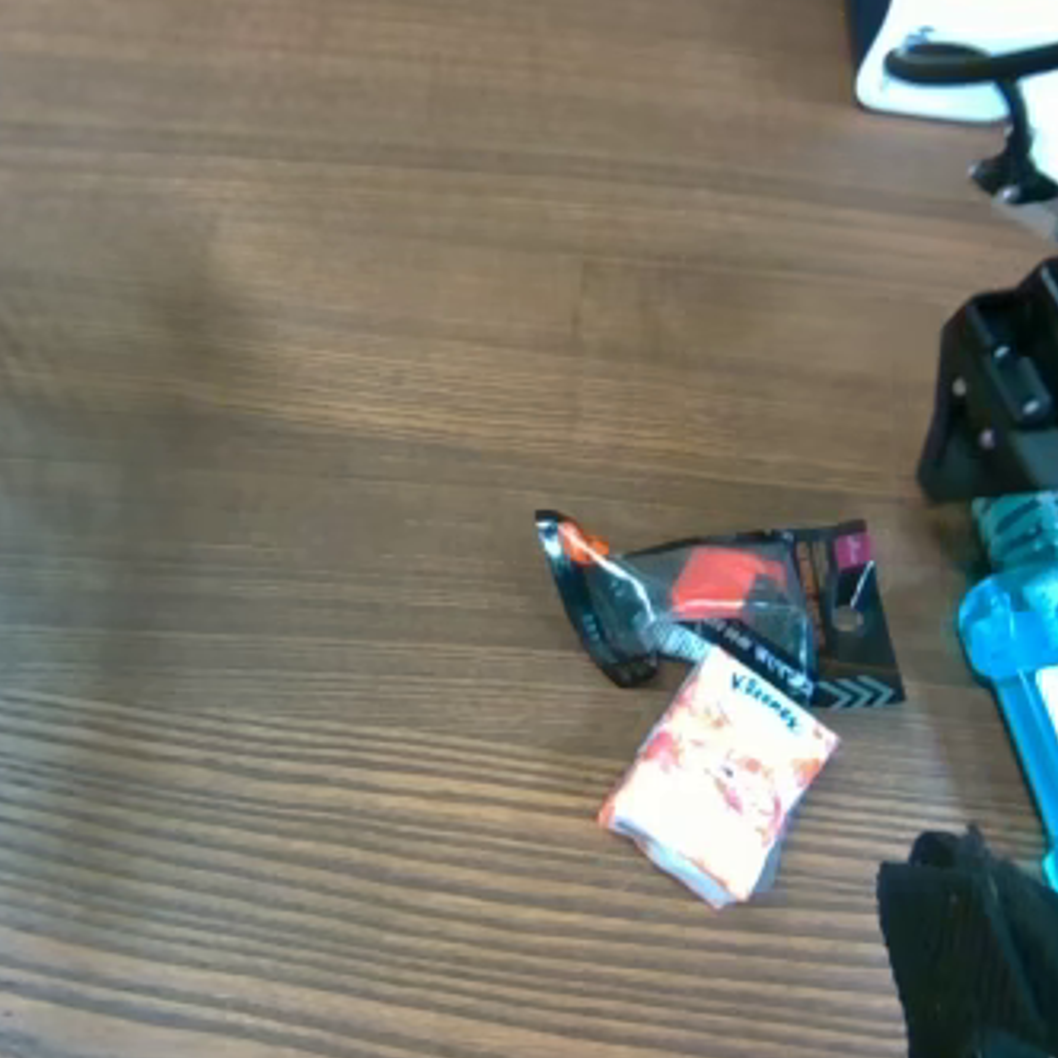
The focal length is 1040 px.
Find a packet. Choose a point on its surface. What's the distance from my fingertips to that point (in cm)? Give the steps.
Where the fingertips would meet: pixel (372, 893), depth ~ 9.5 cm
Packet: pixel (766, 591), depth ~ 38.4 cm
Ahead = object depth - fingertip depth = 38.4 - 9.5 = 28.9 cm
Right of the fingertips ~ 14.4 cm
Down from the fingertips ~ -1.0 cm
Total distance = sqrt(ahead**2 + right**2 + down**2) = sqrt(28.9**2 + 14.4**2 + (-1.0)**2) = 32.3 cm
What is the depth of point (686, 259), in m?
0.47
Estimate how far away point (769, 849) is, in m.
0.34
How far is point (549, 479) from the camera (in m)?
0.42
